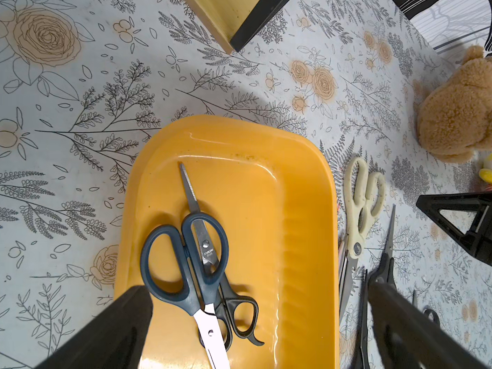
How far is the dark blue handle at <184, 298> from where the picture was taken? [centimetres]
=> The camera is 18.0 centimetres from the dark blue handle at <184, 298>.
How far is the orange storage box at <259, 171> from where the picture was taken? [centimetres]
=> The camera is 24.1 centimetres from the orange storage box at <259, 171>.
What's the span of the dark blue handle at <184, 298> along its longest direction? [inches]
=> Best guess, 2.2 inches.
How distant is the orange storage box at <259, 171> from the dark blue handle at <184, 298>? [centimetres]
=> My estimate is 12.1 centimetres.
